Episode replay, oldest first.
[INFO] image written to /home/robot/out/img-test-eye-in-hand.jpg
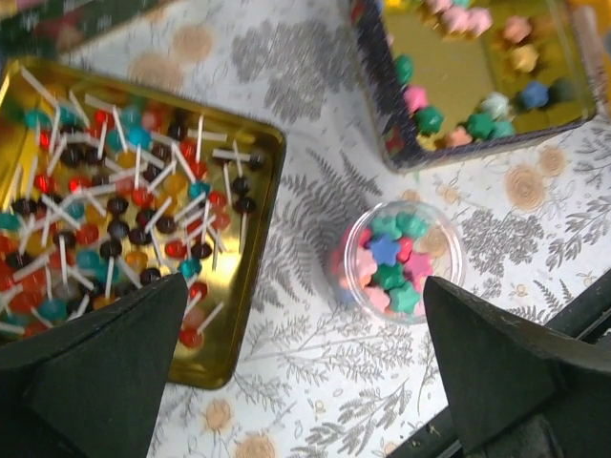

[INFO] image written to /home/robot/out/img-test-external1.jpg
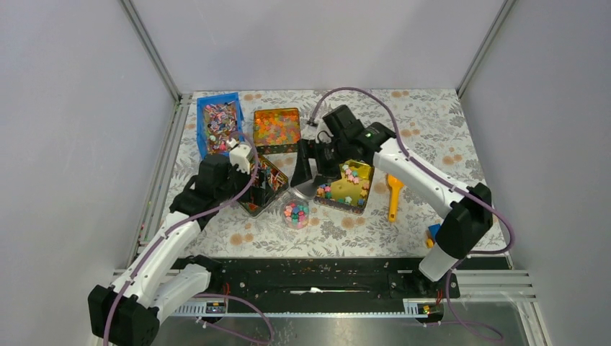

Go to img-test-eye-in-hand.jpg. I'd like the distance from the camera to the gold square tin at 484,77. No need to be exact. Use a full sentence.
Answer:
The camera's distance to the gold square tin at 484,77 comes out to 37 cm.
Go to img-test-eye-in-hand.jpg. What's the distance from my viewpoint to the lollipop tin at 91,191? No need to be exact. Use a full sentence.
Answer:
The camera is separated from the lollipop tin at 91,191 by 27 cm.
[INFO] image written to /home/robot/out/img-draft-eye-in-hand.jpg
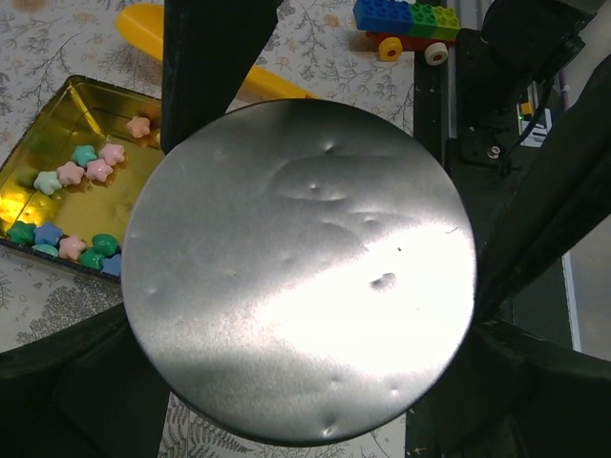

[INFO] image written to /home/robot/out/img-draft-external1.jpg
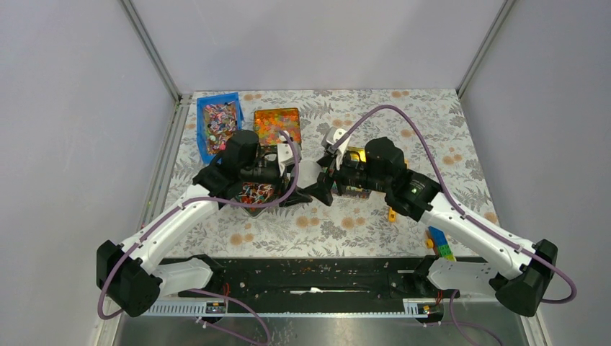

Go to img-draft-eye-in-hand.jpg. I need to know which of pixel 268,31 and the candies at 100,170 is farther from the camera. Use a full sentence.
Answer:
Of pixel 268,31 and the candies at 100,170, the more distant from the viewpoint is the candies at 100,170.
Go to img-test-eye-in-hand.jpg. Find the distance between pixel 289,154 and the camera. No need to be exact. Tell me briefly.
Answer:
Pixel 289,154 sits 32 cm from the camera.
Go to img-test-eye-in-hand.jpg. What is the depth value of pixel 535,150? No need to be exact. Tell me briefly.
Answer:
The camera sees pixel 535,150 at a depth of 38 cm.
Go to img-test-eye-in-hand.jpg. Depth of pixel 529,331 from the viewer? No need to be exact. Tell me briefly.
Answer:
Pixel 529,331 lies at roughly 9 cm from the camera.
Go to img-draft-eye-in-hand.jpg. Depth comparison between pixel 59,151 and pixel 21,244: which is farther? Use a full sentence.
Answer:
Of pixel 59,151 and pixel 21,244, the one farther from the camera is pixel 59,151.
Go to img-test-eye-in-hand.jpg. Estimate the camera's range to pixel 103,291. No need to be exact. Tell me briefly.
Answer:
Pixel 103,291 lies at roughly 27 cm from the camera.
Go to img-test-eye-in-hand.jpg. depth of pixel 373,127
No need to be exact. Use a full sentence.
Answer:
From where the picture was taken, pixel 373,127 is about 34 cm away.
